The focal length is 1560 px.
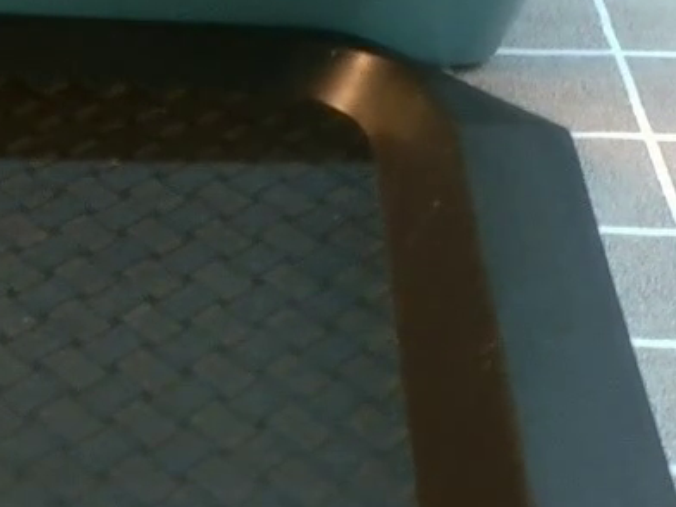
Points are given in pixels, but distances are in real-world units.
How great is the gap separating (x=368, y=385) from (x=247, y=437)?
0.030 m

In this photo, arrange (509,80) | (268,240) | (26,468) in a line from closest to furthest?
(26,468) < (268,240) < (509,80)

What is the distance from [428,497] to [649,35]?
0.207m

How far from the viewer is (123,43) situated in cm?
40.3

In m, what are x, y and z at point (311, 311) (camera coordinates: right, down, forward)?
(-0.006, 0.013, 0.338)

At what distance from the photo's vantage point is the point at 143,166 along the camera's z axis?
376 mm

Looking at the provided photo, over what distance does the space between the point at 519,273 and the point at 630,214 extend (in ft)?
0.292

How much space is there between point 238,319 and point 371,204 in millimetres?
54

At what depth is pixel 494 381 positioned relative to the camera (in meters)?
0.284

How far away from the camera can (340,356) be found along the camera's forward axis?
327 millimetres

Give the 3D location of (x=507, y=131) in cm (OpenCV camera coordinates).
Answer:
(3.7, -2.6, 34.7)

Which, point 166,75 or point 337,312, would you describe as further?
point 166,75

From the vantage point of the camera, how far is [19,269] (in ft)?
1.116

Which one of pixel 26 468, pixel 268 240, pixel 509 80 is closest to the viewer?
pixel 26 468

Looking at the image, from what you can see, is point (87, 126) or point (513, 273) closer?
point (513, 273)

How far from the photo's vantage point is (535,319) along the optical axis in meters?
0.295

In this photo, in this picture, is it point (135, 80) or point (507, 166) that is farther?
point (135, 80)

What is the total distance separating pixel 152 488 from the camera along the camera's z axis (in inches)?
11.48

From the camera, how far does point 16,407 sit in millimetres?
306

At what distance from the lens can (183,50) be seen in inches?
15.90

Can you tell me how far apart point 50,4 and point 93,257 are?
0.293 feet

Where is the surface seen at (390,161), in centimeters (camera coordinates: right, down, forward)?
(1.3, -2.2, 37.8)
